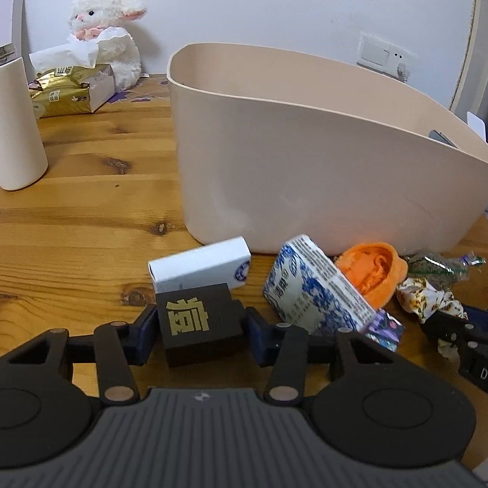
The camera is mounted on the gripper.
Question: With +z pointing forward from the camera, does the white plush lamb located at [92, 17] have the greater z coordinate compared with the blue-and-white patterned packet located at [311, 295]?
Answer: yes

Question: If this picture were rotated 90 degrees clockwise, which of the white plush lamb located at [92, 17] or the blue-and-white patterned packet located at [311, 295] would be further left?
Answer: the blue-and-white patterned packet

Question: If the gripper traveled in a straight line from the camera to each object, which trip would be shorter, the white plush lamb located at [92, 17] or the blue-and-white patterned packet located at [311, 295]?
Answer: the blue-and-white patterned packet

